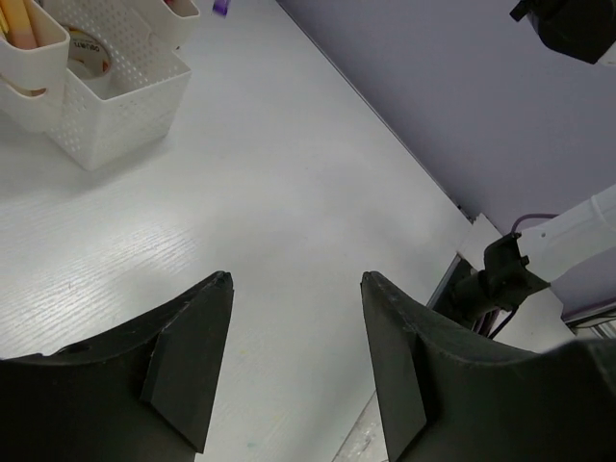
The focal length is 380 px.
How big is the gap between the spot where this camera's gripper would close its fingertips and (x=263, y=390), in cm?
26.5

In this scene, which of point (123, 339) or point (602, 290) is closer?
point (123, 339)

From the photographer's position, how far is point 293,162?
1.883ft

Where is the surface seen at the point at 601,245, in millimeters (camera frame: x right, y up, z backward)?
(343, -11, -440)

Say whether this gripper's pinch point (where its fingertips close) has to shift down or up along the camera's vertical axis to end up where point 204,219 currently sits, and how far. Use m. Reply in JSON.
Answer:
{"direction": "up", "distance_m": 0.035}

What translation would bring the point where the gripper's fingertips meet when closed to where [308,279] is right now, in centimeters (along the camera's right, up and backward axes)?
(0.3, -3.8, -32.4)

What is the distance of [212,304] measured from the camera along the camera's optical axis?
0.12 m

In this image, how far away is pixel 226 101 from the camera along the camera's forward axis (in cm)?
56.0

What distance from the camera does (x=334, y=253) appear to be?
0.52 metres

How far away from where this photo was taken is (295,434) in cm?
36.8

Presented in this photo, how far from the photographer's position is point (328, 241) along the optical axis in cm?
52.8

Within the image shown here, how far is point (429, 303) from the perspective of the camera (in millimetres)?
582

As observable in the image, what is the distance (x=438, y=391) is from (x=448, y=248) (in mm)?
670

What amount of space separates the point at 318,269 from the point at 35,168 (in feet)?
1.06

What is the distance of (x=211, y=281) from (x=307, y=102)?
2.002ft

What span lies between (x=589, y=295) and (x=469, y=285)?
39.8 cm

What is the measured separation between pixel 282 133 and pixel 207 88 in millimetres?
128

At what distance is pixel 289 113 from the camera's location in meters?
0.63

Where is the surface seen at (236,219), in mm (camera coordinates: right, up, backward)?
(-91, 20, -459)

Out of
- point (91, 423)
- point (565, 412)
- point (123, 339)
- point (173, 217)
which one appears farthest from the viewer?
point (173, 217)

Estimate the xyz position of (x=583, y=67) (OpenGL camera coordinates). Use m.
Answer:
(0.461, 0.285, -0.630)

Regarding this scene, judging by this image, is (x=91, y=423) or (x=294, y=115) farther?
(x=294, y=115)

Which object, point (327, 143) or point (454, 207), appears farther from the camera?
point (454, 207)

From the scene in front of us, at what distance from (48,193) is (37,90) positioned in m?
0.10

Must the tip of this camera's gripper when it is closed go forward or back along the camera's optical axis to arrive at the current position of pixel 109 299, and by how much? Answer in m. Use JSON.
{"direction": "forward", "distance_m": 0.186}

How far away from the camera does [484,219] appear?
81.6 centimetres

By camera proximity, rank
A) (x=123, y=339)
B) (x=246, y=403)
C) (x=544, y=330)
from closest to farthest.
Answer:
(x=123, y=339) < (x=246, y=403) < (x=544, y=330)
